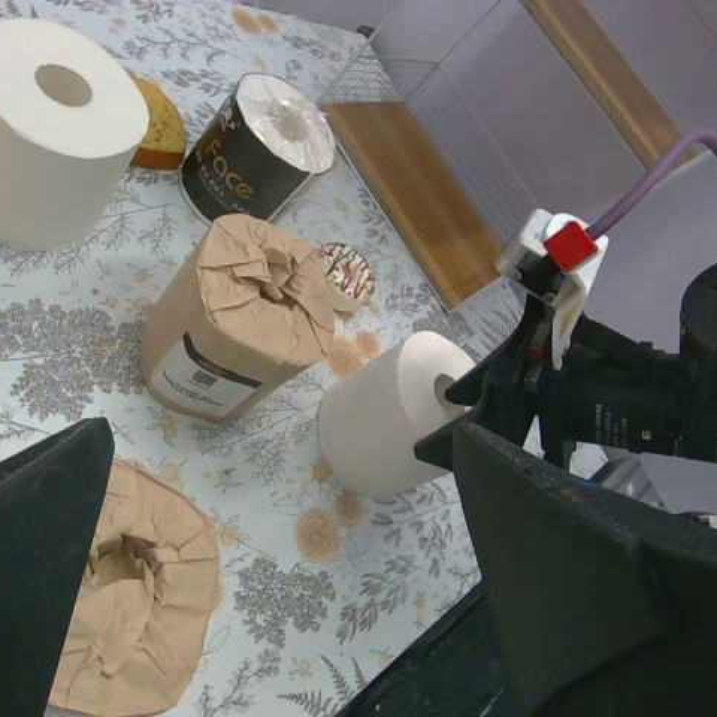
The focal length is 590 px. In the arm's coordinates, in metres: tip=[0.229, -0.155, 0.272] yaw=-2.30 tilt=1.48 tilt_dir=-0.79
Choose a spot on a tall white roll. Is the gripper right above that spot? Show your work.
Tall white roll: pixel (392, 404)
Going straight down, the gripper lands at: (30, 599)
Offset right in the picture: about 0.194 m
Offset up in the picture: about 0.141 m
Picture right, in the arm's axes = (cos(yaw), sin(yaw)) = (cos(-2.30), sin(-2.30)) = (-0.666, -0.746)
Picture up, in the arm's axes = (-sin(yaw), cos(yaw)) = (0.746, -0.666)
Move = offset right * picture right + offset up * picture up = 0.194 * (-0.666, -0.746) + 0.141 * (0.746, -0.666) = (-0.024, -0.239) m
New position = tip + move = (0.229, -0.155) + (-0.024, -0.239) = (0.205, -0.394) m
Distance to move = sqrt((-0.024)^2 + (-0.239)^2) = 0.240 m
Lined up (within 0.02 m)? 0.240 >= 0.02, so no
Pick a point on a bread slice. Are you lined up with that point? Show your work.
Bread slice: pixel (163, 148)
Going straight down, the gripper lands at: (30, 599)
Offset right in the picture: about 0.013 m
Offset up in the picture: about 0.359 m
Picture right, in the arm's axes = (cos(yaw), sin(yaw)) = (cos(-2.30), sin(-2.30)) = (-0.666, -0.746)
Picture up, in the arm's axes = (-sin(yaw), cos(yaw)) = (0.746, -0.666)
Move = offset right * picture right + offset up * picture up = 0.013 * (-0.666, -0.746) + 0.359 * (0.746, -0.666) = (0.259, -0.249) m
New position = tip + move = (0.229, -0.155) + (0.259, -0.249) = (0.488, -0.404) m
Distance to move = sqrt(0.259^2 + (-0.249)^2) = 0.359 m
Lined up (within 0.02 m)? 0.359 >= 0.02, so no
